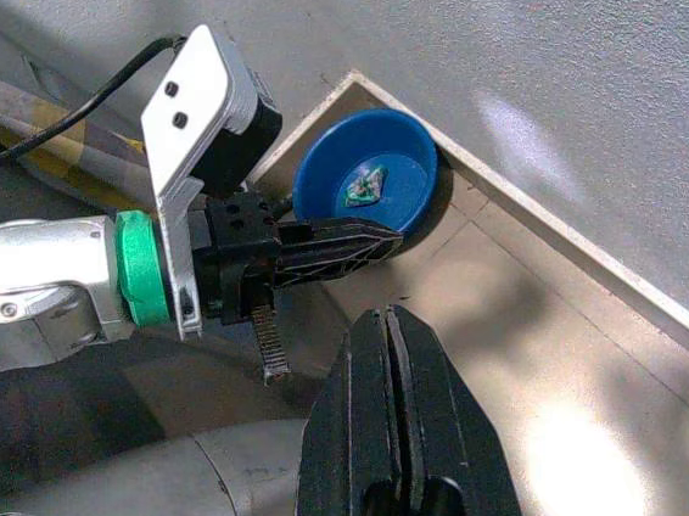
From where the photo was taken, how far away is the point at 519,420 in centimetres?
72.6

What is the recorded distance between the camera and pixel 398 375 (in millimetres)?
81

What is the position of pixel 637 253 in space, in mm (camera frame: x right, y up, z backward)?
(324, 5, -551)

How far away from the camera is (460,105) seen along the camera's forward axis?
61.5cm

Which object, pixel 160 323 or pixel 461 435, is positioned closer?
pixel 461 435

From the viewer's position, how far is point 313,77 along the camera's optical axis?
0.908 metres

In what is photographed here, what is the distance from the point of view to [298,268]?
256 millimetres

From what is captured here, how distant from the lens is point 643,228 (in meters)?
0.483

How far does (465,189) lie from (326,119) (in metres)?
0.306

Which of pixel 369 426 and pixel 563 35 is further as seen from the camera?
pixel 563 35

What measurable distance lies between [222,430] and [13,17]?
60.1 centimetres

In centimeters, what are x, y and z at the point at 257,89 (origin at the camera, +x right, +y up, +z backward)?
(-2.9, 5.6, -16.3)

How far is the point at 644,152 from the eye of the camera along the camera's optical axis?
1.239ft

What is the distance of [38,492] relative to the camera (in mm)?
277

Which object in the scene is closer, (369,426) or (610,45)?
(369,426)

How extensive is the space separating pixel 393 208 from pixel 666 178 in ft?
1.820

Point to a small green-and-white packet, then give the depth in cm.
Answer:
[364,189], 91.0 cm

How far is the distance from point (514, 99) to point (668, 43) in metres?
0.210
